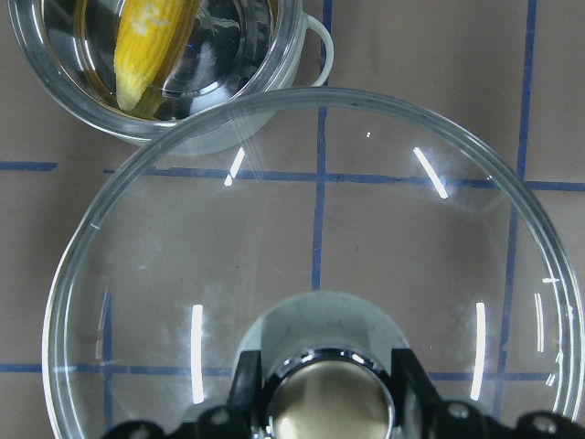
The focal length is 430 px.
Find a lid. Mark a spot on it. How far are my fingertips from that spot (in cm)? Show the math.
Where the fingertips would meet: at (325, 372), depth: about 16.0 cm
Lid: at (352, 192), depth: about 49.8 cm
Forward = object depth - fingertip depth = 49.8 - 16.0 = 33.8 cm
Right of the fingertips: about 5.6 cm
Down from the fingertips: about -8.9 cm
Straight-line distance = sqrt(forward^2 + right^2 + down^2) = sqrt(33.8^2 + 5.6^2 + (-8.9)^2) = 35.4 cm
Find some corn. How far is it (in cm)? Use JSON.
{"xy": [151, 23], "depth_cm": 38.4}
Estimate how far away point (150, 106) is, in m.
0.433
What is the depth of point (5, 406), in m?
0.505
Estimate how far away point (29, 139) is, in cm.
48.1
